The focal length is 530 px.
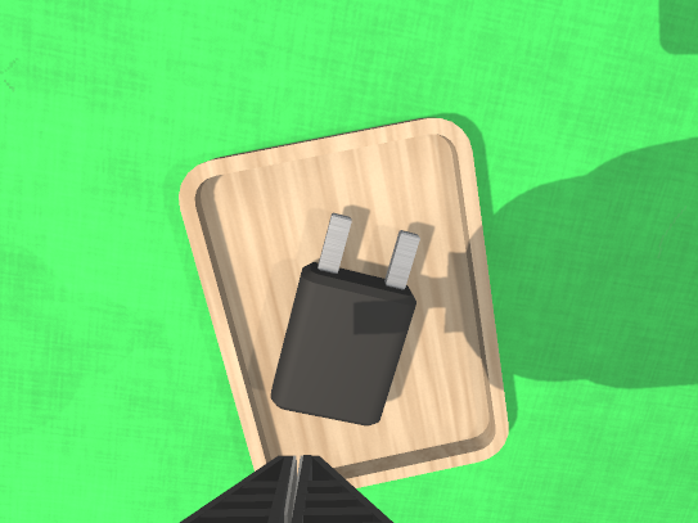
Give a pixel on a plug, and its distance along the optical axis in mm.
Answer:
[345, 333], 164 mm

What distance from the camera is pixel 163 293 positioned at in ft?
0.588

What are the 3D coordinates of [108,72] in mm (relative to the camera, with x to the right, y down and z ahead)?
(-71, -56, 160)

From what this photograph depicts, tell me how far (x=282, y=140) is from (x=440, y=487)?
0.468 feet

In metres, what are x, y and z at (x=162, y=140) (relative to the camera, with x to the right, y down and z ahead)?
(-0.057, -0.038, 0.166)

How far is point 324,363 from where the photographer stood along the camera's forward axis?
166mm

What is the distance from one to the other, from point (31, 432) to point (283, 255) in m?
0.110

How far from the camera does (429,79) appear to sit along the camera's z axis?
0.538ft

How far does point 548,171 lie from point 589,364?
75 millimetres

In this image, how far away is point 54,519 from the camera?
201 mm

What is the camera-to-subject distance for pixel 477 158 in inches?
6.75

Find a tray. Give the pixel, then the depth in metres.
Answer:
(283, 233), 0.172 metres

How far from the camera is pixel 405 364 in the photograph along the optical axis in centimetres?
18.7

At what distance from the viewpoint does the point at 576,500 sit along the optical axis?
0.210 m

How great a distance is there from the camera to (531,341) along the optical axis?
7.49 inches
